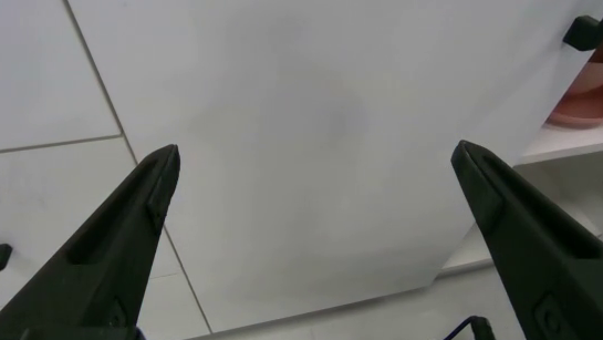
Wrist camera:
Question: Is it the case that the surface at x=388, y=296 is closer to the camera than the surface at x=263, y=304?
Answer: No.

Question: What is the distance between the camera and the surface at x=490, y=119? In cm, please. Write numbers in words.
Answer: Thirty-two centimetres.

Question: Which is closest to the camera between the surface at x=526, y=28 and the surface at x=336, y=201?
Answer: The surface at x=526, y=28.

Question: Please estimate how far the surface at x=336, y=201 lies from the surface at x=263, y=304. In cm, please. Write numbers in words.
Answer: Twenty-four centimetres.

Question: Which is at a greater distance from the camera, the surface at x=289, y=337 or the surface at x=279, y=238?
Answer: The surface at x=289, y=337.

